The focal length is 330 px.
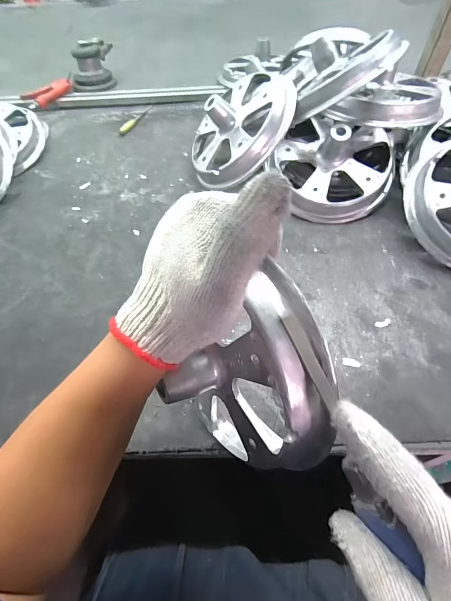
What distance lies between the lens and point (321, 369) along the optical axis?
0.211 metres

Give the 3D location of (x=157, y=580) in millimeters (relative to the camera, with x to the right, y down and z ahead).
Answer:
(-80, 331, 380)

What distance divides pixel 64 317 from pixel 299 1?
1359 mm

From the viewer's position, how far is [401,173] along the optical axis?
548 millimetres

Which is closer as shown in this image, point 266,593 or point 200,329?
point 200,329

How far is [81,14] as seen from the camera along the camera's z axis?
1187mm

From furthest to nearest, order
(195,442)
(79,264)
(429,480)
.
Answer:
(79,264), (195,442), (429,480)

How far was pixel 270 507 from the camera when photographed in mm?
441

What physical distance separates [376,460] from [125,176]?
63.7 centimetres

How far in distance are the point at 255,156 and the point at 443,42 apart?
542 millimetres

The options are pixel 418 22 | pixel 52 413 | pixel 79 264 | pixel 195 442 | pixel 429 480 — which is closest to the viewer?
pixel 429 480

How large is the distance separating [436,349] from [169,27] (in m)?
1.365

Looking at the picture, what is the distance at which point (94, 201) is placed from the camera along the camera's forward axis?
23.94 inches

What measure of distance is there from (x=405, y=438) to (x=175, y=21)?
1475mm

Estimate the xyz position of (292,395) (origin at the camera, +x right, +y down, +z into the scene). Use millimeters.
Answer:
(43, 62, 214)

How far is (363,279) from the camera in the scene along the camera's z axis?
48.2cm

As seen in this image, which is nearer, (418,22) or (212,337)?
(212,337)

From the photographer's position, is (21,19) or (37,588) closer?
(37,588)

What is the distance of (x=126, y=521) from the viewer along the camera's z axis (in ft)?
1.552

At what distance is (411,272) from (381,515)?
391 millimetres

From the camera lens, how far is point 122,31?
45.74 inches

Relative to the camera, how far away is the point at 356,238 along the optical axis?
0.532m

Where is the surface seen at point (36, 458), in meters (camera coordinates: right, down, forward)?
(-0.134, 0.112, 0.228)
